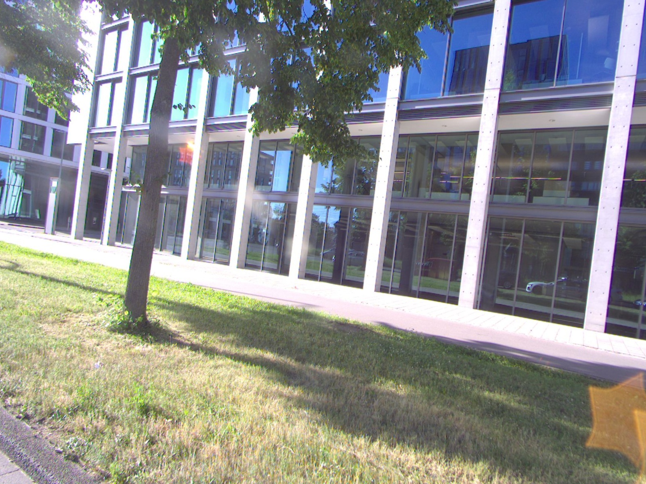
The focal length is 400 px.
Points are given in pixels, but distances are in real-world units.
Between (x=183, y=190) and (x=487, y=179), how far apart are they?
1842 centimetres

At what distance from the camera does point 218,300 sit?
375 inches

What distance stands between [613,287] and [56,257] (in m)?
19.5

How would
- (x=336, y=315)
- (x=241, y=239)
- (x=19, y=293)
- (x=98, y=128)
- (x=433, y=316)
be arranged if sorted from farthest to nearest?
(x=98, y=128), (x=241, y=239), (x=433, y=316), (x=336, y=315), (x=19, y=293)

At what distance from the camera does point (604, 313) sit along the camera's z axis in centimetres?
1107

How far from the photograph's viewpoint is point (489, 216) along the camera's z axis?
14.9m

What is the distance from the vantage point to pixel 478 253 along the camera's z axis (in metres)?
13.2

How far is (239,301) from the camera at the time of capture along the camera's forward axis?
32.3 ft

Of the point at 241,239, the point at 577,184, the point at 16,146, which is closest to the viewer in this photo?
the point at 577,184

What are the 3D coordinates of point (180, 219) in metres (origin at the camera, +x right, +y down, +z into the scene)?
(-8.79, -1.35, 25.32)

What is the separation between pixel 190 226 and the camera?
21687 millimetres

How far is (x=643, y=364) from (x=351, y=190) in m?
14.6

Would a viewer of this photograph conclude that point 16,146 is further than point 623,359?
Yes

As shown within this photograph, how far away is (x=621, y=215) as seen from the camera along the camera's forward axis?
12.5 metres

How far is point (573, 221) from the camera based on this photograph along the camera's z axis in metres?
13.4

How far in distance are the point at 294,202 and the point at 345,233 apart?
117 inches

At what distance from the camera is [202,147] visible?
21824 mm

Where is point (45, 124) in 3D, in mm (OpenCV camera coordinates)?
(-28871, -11775, 43546)

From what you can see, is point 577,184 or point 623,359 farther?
point 577,184

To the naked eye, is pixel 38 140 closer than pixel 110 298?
No

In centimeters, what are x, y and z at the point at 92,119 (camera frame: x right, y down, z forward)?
(-1587, -816, 2868)

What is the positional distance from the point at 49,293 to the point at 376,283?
10656mm

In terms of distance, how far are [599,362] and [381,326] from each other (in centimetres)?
428
